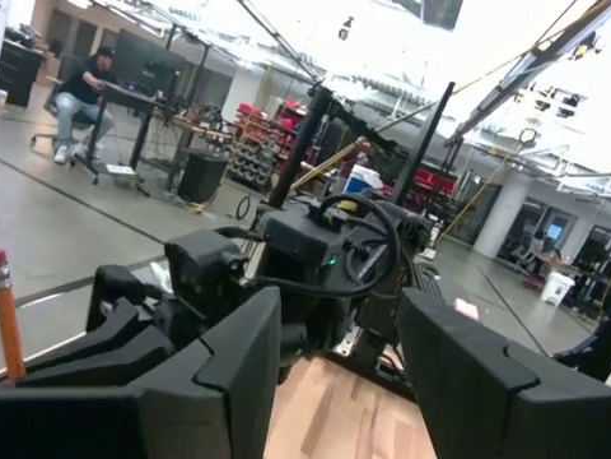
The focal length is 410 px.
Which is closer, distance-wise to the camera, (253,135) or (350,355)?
(350,355)

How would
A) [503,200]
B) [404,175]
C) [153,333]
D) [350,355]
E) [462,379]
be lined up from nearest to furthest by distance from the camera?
[462,379] → [153,333] → [350,355] → [404,175] → [503,200]

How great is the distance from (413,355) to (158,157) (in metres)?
4.383

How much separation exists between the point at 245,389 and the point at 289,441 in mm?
572

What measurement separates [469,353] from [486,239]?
4905 millimetres

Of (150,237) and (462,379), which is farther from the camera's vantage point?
(150,237)

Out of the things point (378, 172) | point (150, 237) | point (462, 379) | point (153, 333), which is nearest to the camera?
point (462, 379)

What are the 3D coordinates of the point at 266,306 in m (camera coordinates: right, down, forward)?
(-0.009, 0.017, 0.091)

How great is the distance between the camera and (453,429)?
0.246 feet

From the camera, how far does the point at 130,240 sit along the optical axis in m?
2.769

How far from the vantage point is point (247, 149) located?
3.880 metres

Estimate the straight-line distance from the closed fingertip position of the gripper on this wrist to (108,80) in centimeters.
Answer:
404.6

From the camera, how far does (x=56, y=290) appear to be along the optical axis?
6.555 ft

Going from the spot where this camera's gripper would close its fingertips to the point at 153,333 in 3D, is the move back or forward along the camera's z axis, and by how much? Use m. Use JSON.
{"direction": "forward", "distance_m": 0.134}

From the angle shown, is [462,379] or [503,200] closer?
[462,379]

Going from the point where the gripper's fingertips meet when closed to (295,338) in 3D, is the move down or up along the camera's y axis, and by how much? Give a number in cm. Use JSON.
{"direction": "down", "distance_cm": 6.2}

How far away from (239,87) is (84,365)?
14.277 feet

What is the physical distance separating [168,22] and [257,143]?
5.154ft

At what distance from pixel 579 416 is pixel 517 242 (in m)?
4.961

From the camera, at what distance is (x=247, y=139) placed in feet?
12.726

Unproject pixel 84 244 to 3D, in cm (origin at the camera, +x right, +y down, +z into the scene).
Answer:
(-135.7, 9.0, 250.4)

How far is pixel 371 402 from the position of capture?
2.367 ft

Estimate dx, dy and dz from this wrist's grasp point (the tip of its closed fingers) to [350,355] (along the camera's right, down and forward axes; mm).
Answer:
(78, 224, 687)

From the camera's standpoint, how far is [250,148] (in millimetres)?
3858

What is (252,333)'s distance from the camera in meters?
0.076

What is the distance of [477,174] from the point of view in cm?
442.3

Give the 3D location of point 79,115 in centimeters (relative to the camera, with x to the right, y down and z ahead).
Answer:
(-200.7, -101.1, 361.9)
